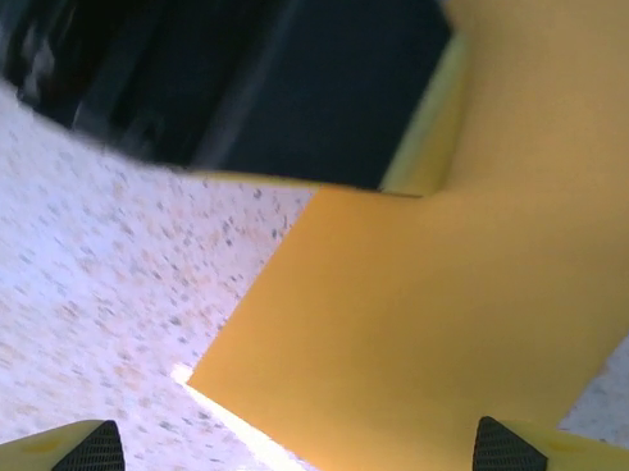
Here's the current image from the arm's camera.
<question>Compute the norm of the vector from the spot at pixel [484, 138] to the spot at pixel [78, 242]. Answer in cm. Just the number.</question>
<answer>17.2</answer>
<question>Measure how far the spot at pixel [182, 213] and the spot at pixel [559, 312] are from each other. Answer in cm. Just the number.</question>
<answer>14.0</answer>
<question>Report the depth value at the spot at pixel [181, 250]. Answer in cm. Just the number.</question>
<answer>19.9</answer>
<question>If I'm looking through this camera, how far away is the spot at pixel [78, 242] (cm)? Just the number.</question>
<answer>21.8</answer>
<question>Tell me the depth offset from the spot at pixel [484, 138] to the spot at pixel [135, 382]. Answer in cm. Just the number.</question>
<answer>2.9</answer>
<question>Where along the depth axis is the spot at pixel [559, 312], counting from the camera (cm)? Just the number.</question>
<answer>14.8</answer>
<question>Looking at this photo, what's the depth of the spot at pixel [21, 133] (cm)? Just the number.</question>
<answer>24.5</answer>
